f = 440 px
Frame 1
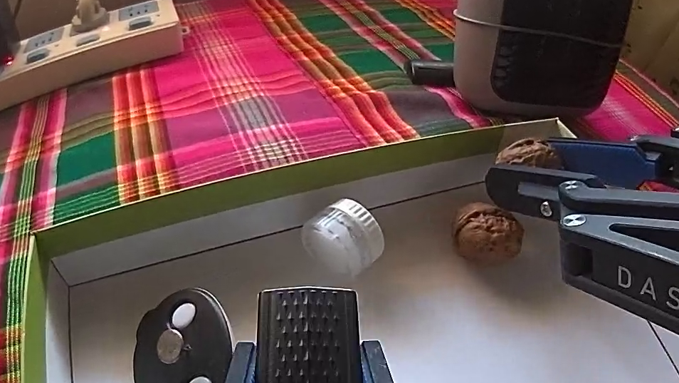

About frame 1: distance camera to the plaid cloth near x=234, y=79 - 10.4 inches
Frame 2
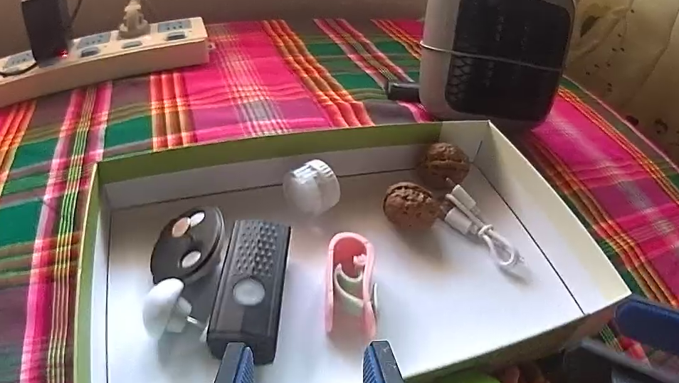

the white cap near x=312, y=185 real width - 1.1 inches
